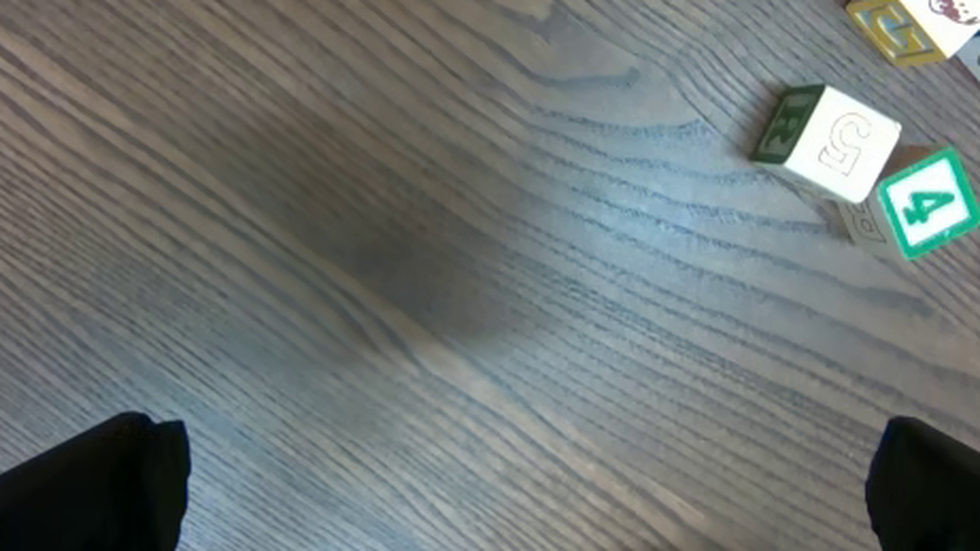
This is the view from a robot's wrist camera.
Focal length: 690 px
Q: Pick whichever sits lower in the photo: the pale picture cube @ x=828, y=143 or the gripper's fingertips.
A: the gripper's fingertips
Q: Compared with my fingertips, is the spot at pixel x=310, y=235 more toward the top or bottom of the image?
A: top
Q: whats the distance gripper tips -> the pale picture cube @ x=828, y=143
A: 17.8 centimeters
